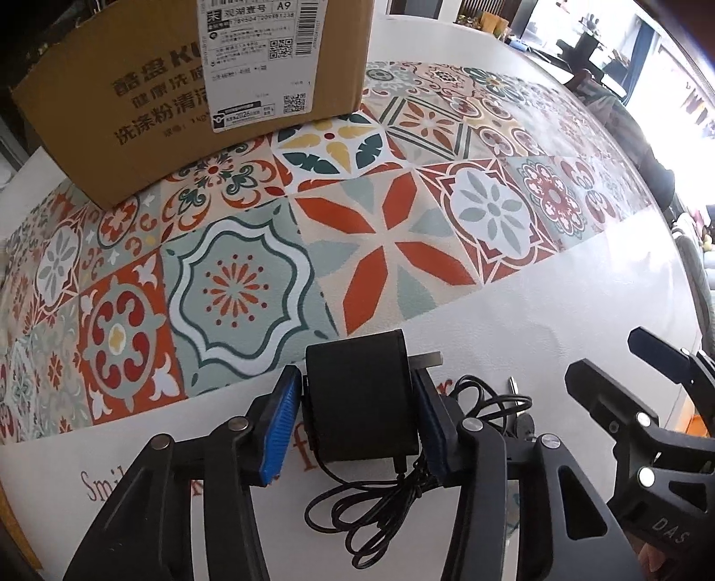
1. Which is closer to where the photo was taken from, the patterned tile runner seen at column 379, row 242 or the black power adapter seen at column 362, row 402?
black power adapter
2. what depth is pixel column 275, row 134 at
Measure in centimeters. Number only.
18.1
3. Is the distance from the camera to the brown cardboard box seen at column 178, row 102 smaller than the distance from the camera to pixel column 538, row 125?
Yes
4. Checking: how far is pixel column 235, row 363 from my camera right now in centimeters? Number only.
13.3
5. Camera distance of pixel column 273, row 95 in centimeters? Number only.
14.3
